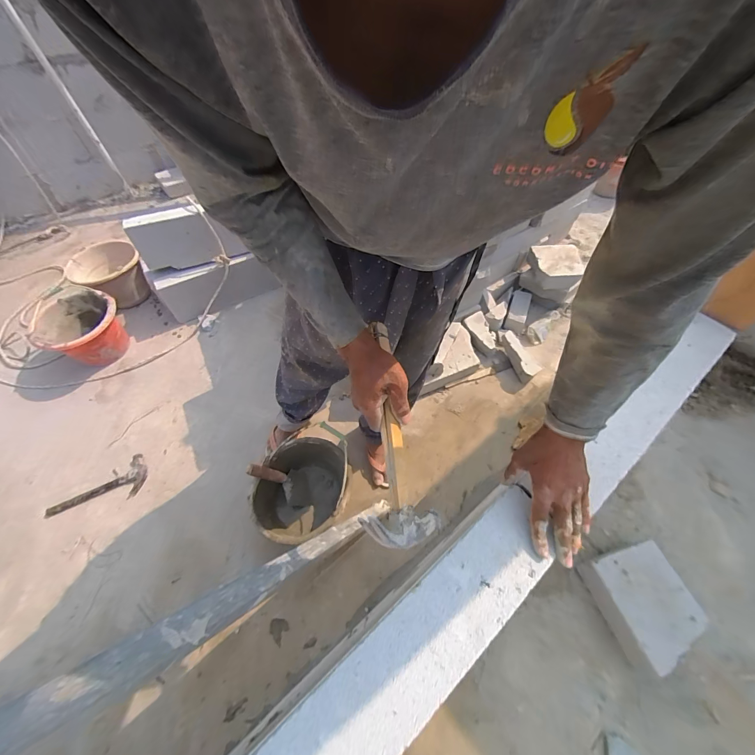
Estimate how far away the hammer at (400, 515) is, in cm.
46.1
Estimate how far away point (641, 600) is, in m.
0.82
